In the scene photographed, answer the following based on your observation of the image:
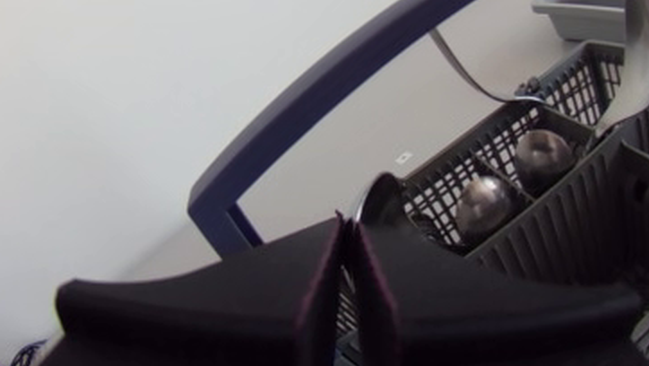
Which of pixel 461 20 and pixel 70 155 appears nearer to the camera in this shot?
pixel 70 155

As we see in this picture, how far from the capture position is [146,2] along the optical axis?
0.548 meters

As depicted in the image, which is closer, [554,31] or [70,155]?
[554,31]

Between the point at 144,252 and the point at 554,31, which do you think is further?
the point at 144,252

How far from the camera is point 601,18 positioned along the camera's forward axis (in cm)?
33.5

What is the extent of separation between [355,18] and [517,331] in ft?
2.309

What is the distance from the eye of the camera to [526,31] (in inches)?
19.73

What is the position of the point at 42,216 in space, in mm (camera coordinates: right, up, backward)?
(-495, -79, -591)

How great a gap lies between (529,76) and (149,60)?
0.549 metres

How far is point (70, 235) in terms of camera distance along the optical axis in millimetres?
621

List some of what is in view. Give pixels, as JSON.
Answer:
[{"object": "blue carry handle", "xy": [400, 24]}, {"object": "silver handle", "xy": [379, 200]}]

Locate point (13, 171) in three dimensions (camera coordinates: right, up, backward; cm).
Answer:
(-53.2, -0.5, -54.9)

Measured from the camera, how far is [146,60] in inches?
22.83

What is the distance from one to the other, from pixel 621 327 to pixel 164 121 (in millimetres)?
664

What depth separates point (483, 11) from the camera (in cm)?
64.3

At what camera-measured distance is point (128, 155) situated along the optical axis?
61.7 centimetres

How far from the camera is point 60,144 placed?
1.868ft

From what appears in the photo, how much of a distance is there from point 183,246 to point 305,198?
235 mm
